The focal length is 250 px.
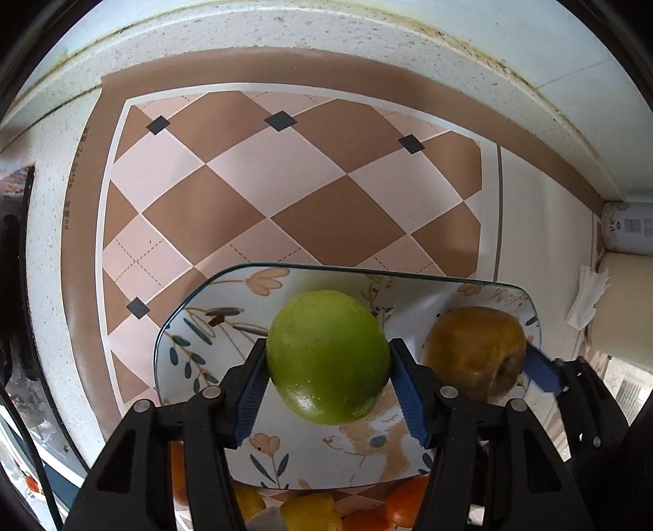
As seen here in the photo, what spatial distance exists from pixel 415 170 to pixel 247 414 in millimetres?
156

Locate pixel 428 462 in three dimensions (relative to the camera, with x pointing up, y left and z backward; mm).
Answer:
(-150, -81, -151)

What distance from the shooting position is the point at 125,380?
0.421ft

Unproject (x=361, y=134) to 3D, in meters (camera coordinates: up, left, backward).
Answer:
(0.085, -0.020, -0.132)

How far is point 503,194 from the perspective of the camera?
153mm

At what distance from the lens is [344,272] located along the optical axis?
113mm

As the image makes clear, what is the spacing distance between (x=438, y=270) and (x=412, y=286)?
41 millimetres

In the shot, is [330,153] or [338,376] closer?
[338,376]

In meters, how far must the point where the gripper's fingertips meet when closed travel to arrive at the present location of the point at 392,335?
0.041

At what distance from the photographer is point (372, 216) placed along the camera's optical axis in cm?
14.0

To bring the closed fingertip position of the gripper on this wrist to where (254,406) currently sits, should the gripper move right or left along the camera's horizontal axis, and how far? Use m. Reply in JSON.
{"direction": "left", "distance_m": 0.029}

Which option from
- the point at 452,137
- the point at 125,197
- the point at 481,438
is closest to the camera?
the point at 481,438

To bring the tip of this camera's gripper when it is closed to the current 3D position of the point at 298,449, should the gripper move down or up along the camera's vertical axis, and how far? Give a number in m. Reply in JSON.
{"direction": "down", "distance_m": 0.086}

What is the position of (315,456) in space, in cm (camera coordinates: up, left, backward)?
(-12.9, 0.9, -14.6)

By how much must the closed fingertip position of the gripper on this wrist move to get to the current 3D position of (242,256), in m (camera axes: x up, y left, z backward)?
(0.046, 0.047, -0.002)

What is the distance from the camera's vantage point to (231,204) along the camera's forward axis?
127mm

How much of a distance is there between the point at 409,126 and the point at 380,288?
0.354 feet

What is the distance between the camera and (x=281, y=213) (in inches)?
5.21

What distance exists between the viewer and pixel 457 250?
0.499 feet

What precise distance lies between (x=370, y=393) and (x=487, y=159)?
0.180m

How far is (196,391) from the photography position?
123mm

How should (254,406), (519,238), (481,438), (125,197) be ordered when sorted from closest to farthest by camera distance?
1. (481,438)
2. (254,406)
3. (125,197)
4. (519,238)

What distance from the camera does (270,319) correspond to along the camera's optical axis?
131 mm

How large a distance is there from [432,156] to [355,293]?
10.4 cm

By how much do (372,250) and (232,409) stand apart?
0.110 metres

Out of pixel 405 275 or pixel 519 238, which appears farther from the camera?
pixel 519 238

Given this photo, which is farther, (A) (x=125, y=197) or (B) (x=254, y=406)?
(A) (x=125, y=197)
